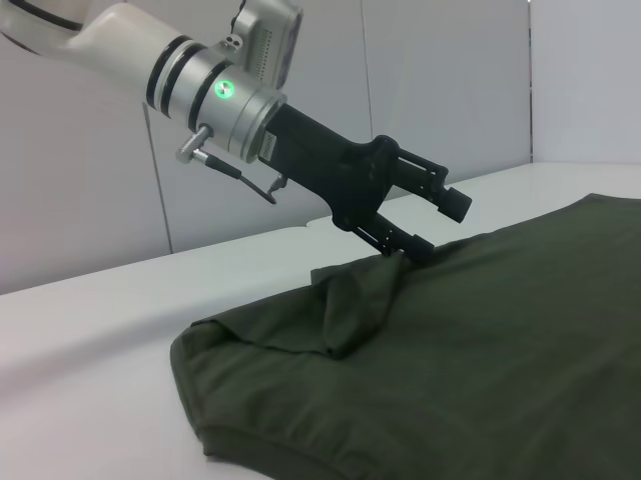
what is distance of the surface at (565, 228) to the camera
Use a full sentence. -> The surface at (565, 228) lies at roughly 74.0 cm from the camera.
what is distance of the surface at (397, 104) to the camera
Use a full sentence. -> The surface at (397, 104) lies at roughly 106.4 cm from the camera.
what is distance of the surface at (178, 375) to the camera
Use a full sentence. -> The surface at (178, 375) lies at roughly 45.0 cm from the camera.
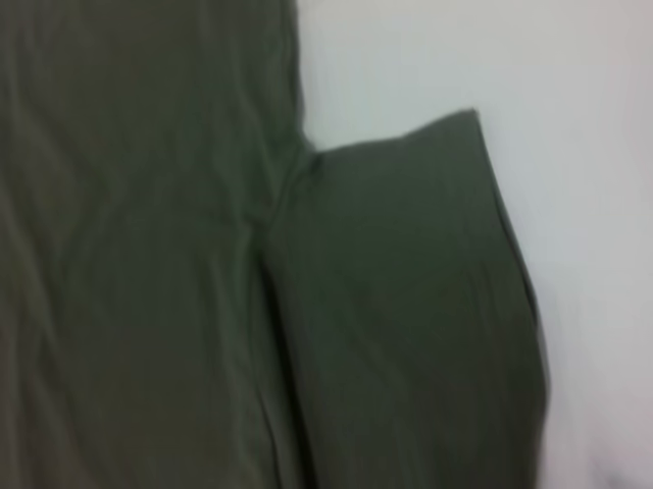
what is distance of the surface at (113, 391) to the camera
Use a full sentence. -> The surface at (113, 391) lies at roughly 33.7 cm from the camera.
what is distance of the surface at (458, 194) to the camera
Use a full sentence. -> The surface at (458, 194) lies at roughly 27.0 cm from the camera.
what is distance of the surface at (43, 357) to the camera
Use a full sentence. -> The surface at (43, 357) lies at roughly 37.6 cm from the camera.
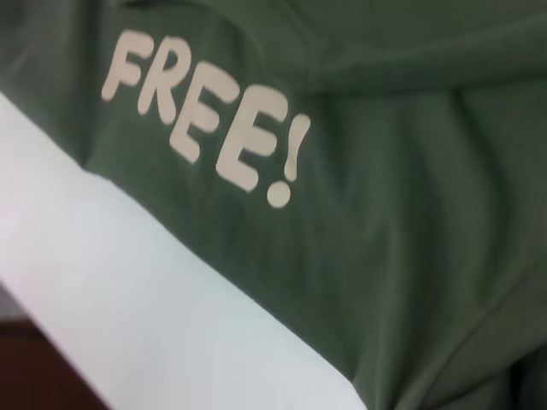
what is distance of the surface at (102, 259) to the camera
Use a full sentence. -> The surface at (102, 259) lies at roughly 33.9 cm from the camera.
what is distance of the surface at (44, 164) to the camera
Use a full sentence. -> The surface at (44, 164) lies at roughly 38.6 cm from the camera.
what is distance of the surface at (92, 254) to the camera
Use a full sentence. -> The surface at (92, 254) lies at roughly 34.6 cm from the camera.
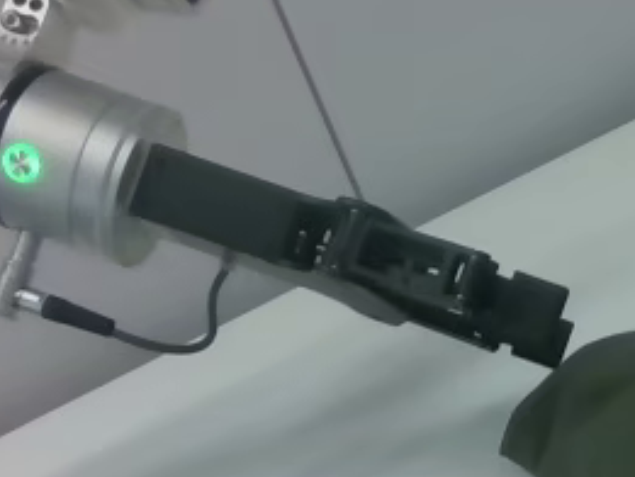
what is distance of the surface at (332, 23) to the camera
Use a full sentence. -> The surface at (332, 23) lies at roughly 85.7 cm from the camera.
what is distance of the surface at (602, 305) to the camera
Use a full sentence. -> The surface at (602, 305) lies at roughly 62.6 cm from the camera.
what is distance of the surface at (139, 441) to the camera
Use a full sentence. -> The surface at (139, 441) lies at roughly 70.2 cm from the camera.
